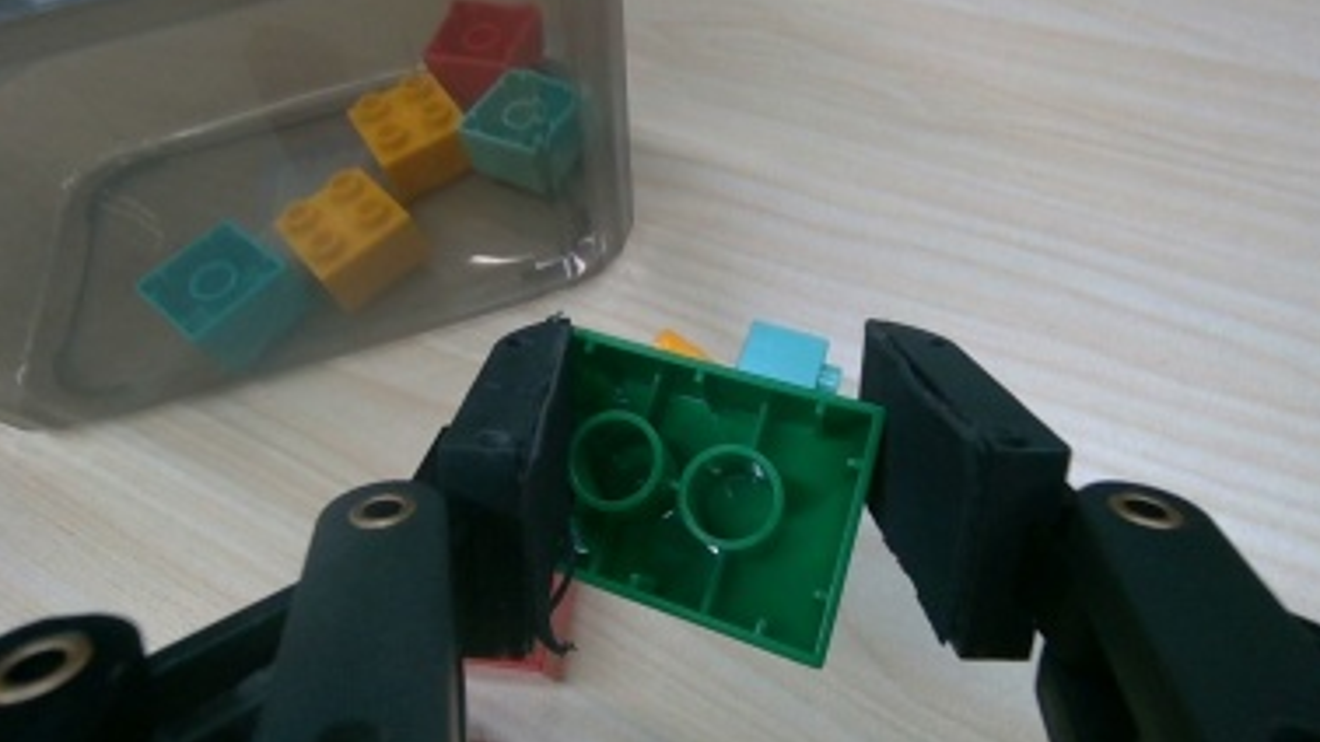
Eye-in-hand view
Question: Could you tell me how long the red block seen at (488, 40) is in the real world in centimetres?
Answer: 2.4 cm

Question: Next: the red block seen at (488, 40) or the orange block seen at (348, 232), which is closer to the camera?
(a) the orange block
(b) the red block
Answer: b

